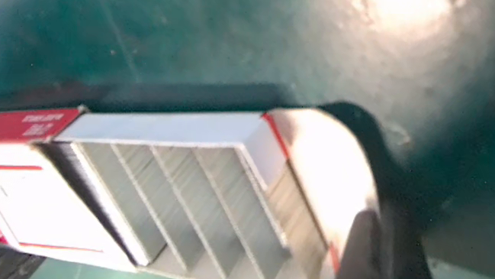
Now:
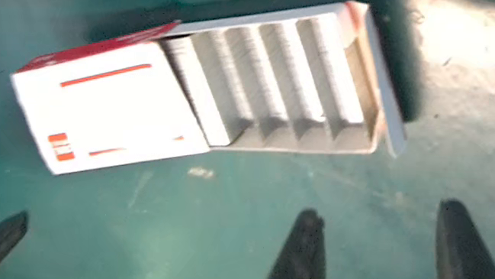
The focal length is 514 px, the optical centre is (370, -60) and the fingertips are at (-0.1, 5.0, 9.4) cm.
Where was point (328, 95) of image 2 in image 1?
[254, 233]
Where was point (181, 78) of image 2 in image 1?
[89, 190]
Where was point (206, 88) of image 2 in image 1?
[115, 205]
